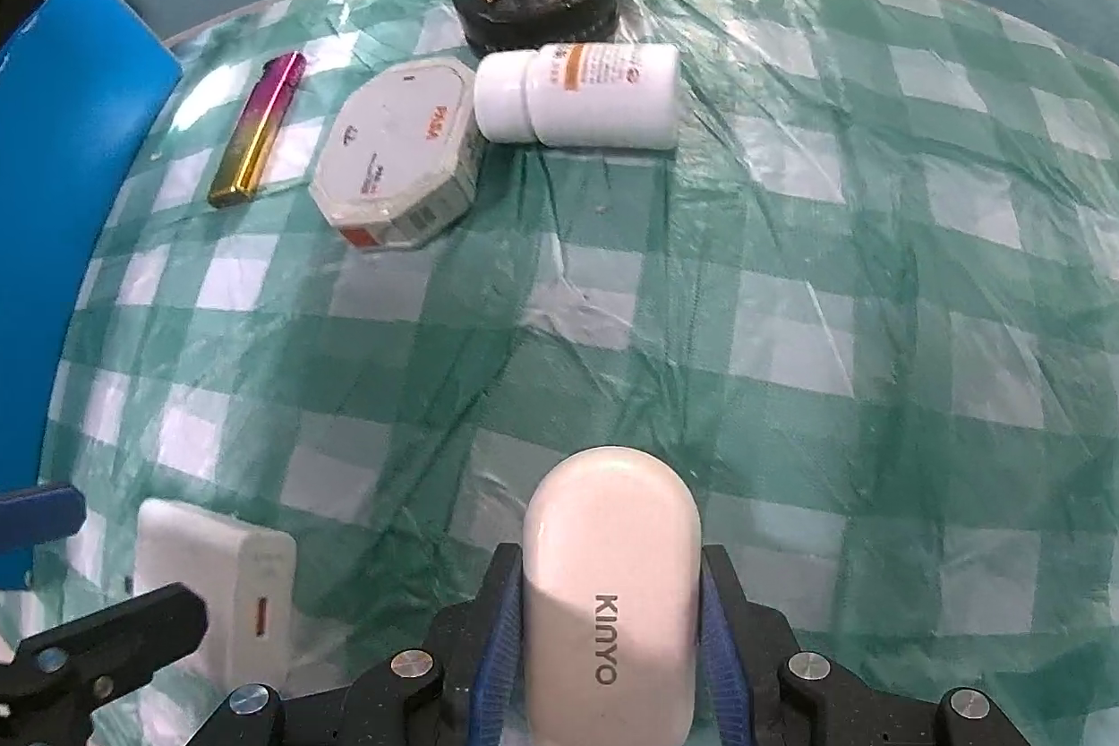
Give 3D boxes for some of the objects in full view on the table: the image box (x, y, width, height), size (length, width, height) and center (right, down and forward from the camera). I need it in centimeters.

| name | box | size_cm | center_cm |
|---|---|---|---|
| white pill bottle | [474, 43, 206, 107] | [5.6, 2.5, 3.1] | [0.4, -7.6, 14.7] |

